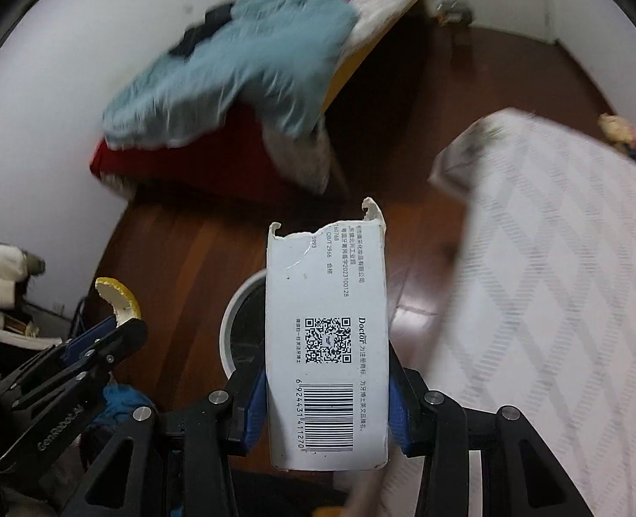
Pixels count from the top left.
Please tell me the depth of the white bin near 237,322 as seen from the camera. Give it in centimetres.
Around 48.9 centimetres.
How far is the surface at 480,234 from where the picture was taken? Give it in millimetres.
Around 215 millimetres.
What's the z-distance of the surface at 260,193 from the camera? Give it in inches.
Around 31.0 inches.
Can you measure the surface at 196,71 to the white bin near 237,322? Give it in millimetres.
Around 560 millimetres.
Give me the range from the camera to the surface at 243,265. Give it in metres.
Around 0.867 metres.
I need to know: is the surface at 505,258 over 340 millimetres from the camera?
No.
